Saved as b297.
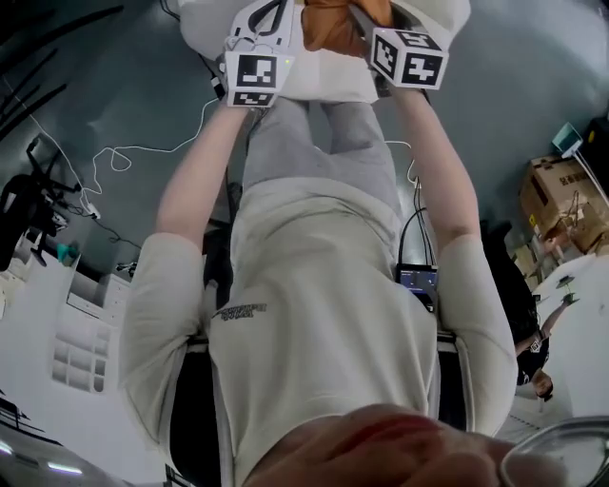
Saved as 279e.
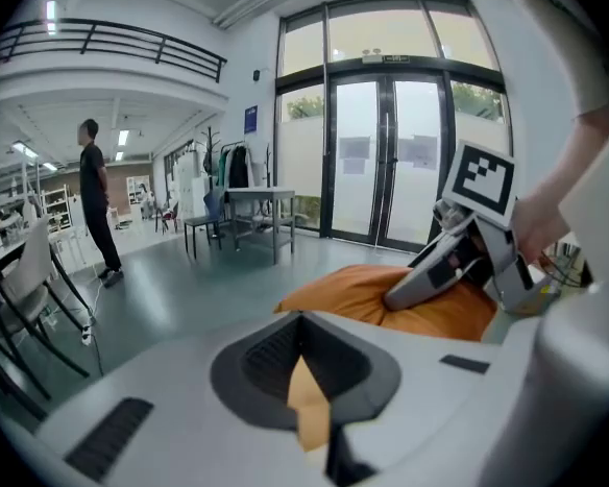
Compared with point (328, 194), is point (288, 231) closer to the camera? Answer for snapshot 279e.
no
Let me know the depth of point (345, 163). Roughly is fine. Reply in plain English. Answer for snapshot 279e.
Point (345, 163) has a depth from the camera of 2.0 m.
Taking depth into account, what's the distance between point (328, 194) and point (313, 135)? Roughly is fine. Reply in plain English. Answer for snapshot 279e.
The distance separating point (328, 194) and point (313, 135) is roughly 1.0 m.
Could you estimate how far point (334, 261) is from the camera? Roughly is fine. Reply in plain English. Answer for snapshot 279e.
Seen from the camera, point (334, 261) lies at a depth of 1.8 m.
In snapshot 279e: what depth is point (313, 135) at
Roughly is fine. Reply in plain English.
The estimated depth of point (313, 135) from the camera is 2.1 m.
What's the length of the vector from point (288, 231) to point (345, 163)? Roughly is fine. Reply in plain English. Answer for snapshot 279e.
The straight-line distance between point (288, 231) and point (345, 163) is 1.5 m.
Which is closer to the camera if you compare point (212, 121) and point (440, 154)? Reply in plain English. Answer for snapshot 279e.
For point (212, 121) versus point (440, 154), closer to the camera is point (440, 154).
